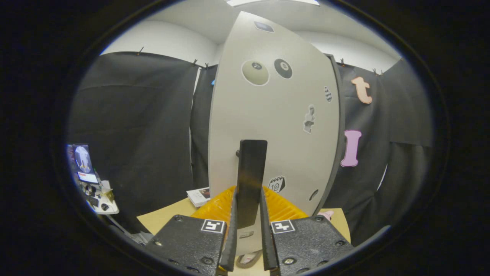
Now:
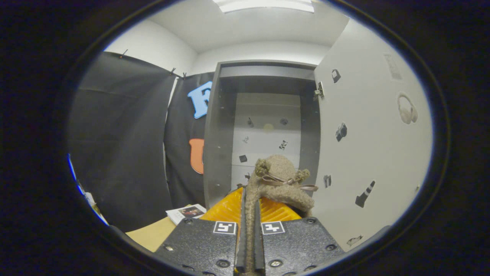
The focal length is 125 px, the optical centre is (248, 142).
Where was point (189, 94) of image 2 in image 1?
[212, 82]
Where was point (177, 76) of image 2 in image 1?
[199, 67]
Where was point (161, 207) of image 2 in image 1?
[181, 189]
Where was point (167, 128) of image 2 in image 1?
[192, 114]
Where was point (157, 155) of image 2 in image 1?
[182, 140]
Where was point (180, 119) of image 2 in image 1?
[205, 106]
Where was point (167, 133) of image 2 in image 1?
[192, 119]
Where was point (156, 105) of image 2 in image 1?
[181, 94]
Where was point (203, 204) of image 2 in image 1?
hidden
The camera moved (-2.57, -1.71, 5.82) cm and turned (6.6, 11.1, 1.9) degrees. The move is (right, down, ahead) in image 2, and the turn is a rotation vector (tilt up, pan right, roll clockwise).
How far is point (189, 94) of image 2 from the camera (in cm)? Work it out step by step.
Same point in image 1: (212, 82)
Lens distortion: too large to triangulate
Estimated depth ~ 94.9 cm
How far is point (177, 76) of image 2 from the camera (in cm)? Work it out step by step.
Same point in image 1: (199, 67)
Lens distortion: too large to triangulate
Estimated depth ~ 98.1 cm
